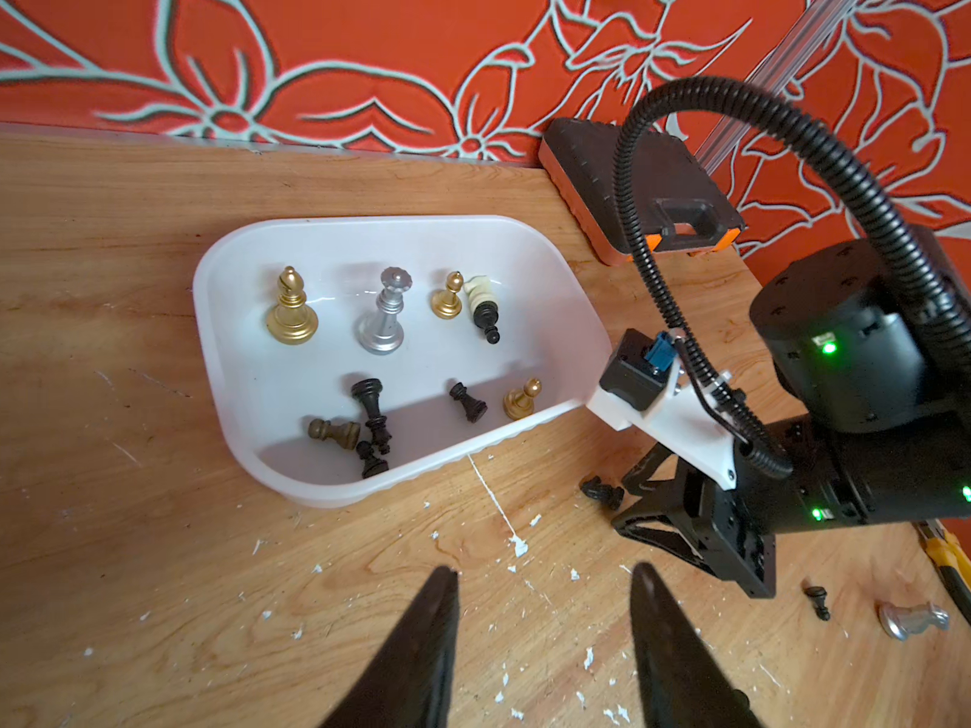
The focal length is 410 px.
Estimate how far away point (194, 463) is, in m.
0.22
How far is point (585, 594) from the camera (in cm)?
27.9
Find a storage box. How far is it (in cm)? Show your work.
Pixel: (395, 221)
Edges: (214, 399), (562, 256)
Span in pixels = sqrt((562 - 214)**2 + (399 - 256)**2) = 376 px
Physical span ~ 24.9 cm
Distance from the camera = focal length * physical span / span in pixels = 410 * 24.9 / 376 = 27.2 cm
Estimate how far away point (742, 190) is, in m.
0.72
